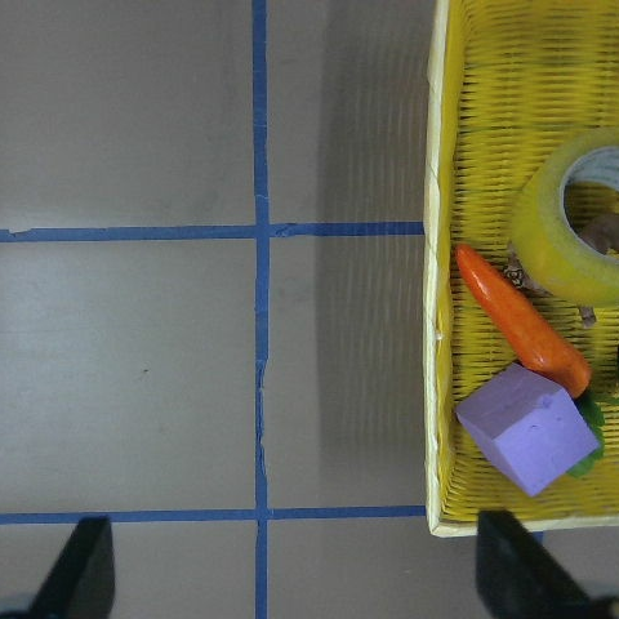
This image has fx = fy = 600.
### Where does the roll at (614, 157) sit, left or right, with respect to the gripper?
With respect to the fingers, the roll at (614, 157) is located on the right.

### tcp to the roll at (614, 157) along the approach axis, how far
Moving straight along its axis, the tool tip reaches the level of the roll at (614, 157) after 25.0 cm.

